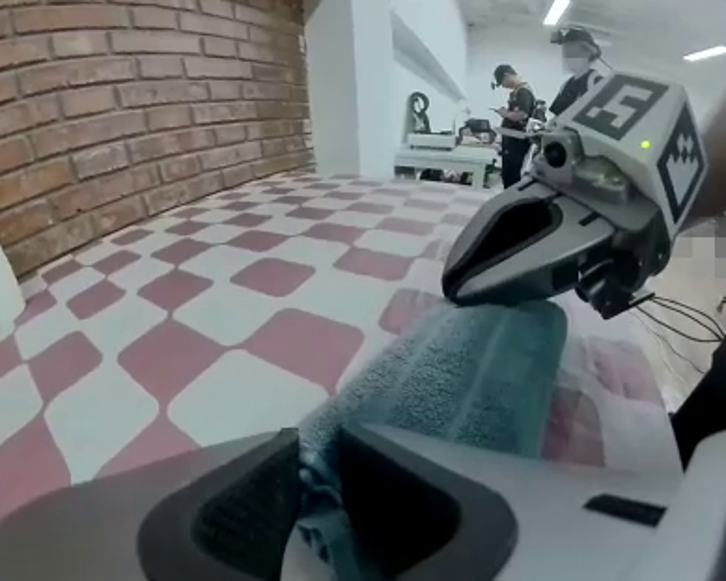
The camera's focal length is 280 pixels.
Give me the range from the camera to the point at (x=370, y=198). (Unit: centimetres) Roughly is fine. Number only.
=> 57
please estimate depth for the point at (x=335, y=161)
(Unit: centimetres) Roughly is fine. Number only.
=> 103
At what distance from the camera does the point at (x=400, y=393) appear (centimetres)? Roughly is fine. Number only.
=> 13
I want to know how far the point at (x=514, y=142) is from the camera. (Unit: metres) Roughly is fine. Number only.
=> 2.32
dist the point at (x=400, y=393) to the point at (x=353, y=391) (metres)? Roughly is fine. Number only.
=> 0.02
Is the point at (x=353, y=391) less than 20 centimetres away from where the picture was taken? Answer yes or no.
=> Yes
